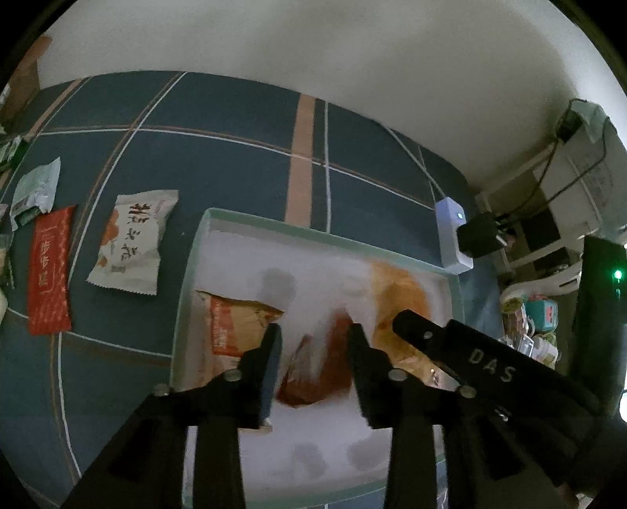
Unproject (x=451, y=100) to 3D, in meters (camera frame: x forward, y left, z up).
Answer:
(0.304, -0.254, 0.308)

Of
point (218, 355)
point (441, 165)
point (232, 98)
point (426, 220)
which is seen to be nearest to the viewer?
point (218, 355)

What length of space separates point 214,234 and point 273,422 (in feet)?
0.54

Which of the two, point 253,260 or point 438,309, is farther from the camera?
point 438,309

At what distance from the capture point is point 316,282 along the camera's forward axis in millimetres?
219

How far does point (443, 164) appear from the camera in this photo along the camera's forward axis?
437mm

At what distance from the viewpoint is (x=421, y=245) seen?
0.31 m

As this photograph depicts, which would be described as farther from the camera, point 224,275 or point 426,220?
point 426,220

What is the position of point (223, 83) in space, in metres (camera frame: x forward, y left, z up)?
(0.262, 0.131, 0.278)

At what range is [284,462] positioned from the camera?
0.507 ft

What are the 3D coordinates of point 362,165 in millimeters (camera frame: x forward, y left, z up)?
(306, -70, 144)

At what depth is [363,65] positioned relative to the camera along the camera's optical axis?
26.8 cm

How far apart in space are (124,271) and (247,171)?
0.503 feet

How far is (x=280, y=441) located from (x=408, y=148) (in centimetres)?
47.6

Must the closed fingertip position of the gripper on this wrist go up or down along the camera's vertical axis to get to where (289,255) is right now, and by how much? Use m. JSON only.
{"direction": "up", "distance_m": 0.048}

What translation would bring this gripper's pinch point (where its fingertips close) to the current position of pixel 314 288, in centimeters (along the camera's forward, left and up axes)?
(8.6, -0.3, 1.8)

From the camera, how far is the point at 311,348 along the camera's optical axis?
0.631 ft

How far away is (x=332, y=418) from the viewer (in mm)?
184

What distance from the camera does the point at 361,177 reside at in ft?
0.97

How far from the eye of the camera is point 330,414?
0.18m

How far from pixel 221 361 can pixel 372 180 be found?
0.28 m

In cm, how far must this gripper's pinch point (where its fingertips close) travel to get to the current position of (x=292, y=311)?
7.3

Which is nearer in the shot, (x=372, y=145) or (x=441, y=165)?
(x=372, y=145)

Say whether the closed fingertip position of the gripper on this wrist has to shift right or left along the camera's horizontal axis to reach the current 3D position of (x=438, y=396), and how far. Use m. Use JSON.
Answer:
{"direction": "right", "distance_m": 0.039}

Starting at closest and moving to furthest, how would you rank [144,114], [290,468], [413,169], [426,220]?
[290,468]
[144,114]
[426,220]
[413,169]

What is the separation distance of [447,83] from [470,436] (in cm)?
47.1

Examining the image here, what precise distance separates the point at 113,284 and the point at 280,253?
5.79 inches
